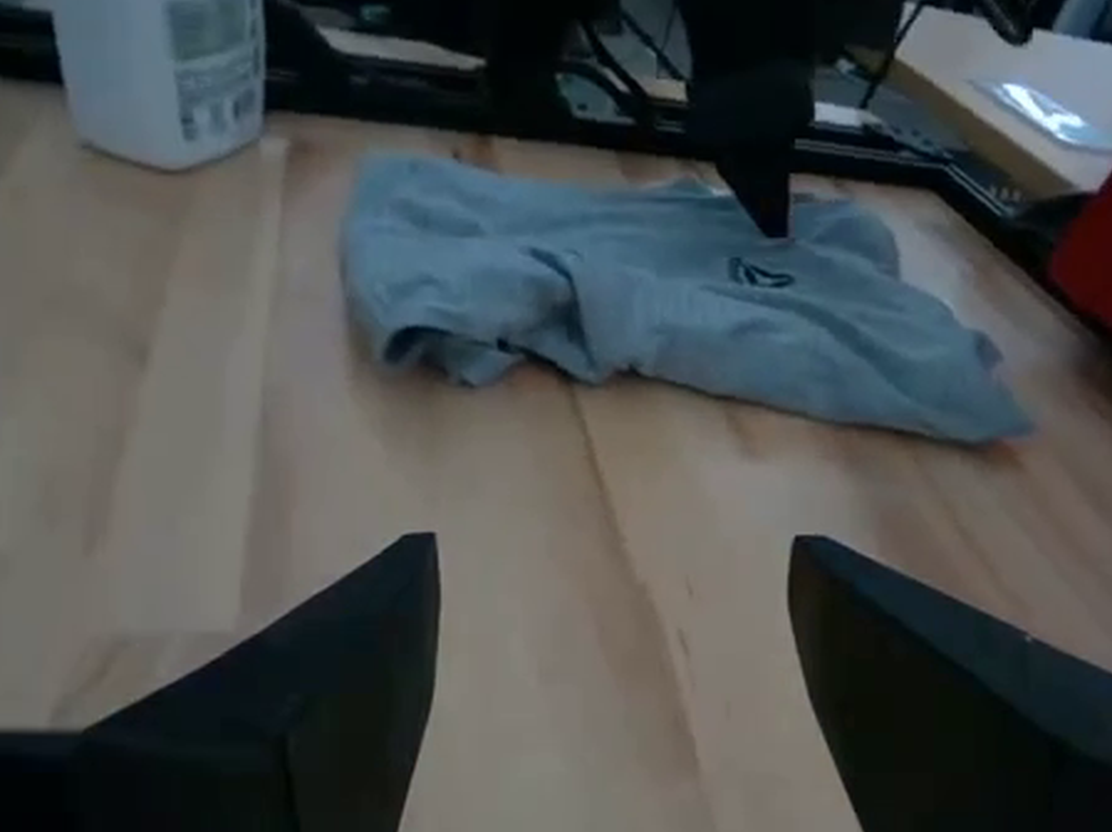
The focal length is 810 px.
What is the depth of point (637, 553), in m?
0.305
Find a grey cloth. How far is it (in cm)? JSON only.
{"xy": [506, 268], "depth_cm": 35.0}
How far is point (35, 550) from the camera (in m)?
0.253
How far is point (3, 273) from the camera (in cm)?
35.2
